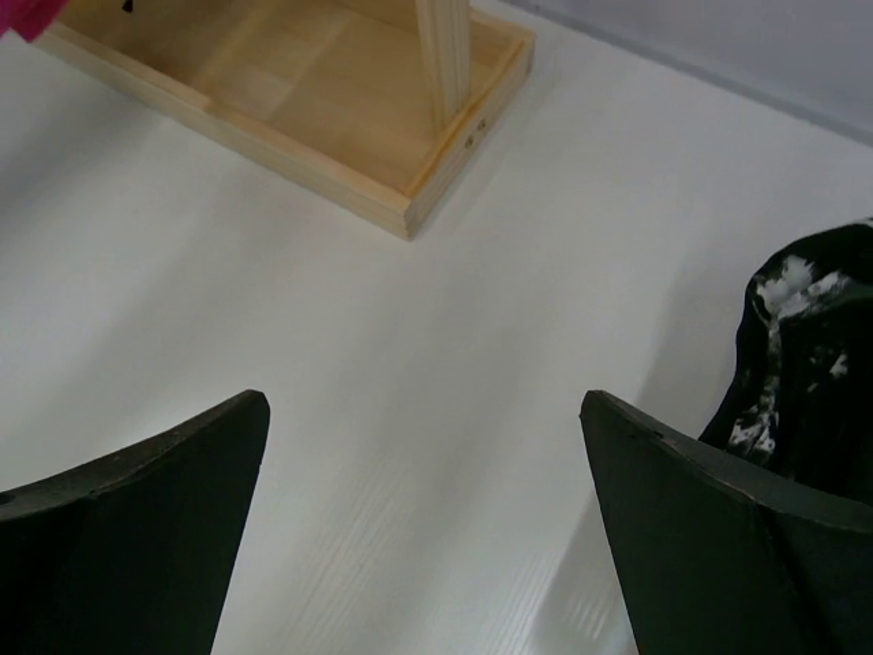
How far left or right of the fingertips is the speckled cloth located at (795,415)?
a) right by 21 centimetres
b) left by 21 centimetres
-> a
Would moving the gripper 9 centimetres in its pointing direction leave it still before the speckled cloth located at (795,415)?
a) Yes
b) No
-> b
